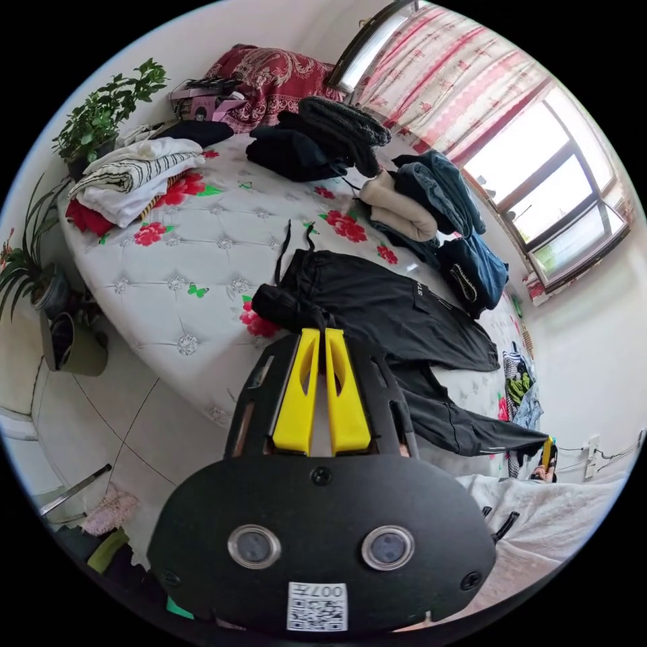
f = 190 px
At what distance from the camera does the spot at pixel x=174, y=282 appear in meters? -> 0.269
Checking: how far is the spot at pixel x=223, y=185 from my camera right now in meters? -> 0.403
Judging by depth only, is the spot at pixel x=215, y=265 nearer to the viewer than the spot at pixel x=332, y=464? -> No.
